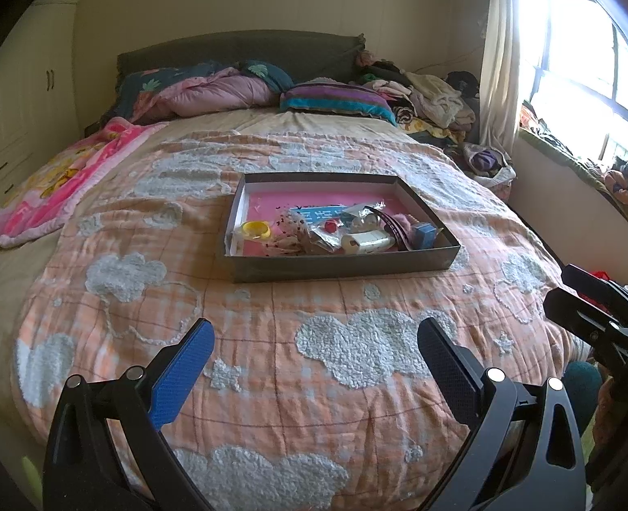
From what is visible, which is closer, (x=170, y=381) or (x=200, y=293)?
(x=170, y=381)

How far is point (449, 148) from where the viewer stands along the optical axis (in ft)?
4.886

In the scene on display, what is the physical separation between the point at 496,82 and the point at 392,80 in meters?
0.837

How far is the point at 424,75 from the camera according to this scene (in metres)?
1.513

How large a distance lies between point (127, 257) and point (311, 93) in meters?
1.170

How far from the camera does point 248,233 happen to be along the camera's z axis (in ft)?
1.013

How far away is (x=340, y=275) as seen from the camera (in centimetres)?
29.3

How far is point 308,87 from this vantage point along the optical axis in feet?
3.587

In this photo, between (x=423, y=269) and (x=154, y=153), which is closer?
(x=423, y=269)

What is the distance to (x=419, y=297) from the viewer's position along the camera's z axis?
0.287 meters

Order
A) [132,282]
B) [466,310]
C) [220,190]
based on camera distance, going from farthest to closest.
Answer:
[220,190], [466,310], [132,282]

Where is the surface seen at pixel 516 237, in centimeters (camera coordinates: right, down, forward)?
(43.7, -3.6, 41.1)

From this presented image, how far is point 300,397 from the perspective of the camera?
0.192m

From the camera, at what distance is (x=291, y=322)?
0.246 meters

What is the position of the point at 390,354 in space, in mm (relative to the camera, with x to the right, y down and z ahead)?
(78, 100, 232)

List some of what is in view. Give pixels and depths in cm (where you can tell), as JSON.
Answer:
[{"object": "shallow dark box", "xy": [343, 268], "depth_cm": 28.5}, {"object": "orange quilt", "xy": [274, 319], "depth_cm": 24.6}, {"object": "maroon hair band", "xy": [390, 224]}, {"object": "pink blanket", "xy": [59, 177]}, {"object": "small blue box", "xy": [424, 234], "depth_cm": 30.5}]

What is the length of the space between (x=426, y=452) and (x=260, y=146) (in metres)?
0.719

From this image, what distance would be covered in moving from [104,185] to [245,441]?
66.1 centimetres
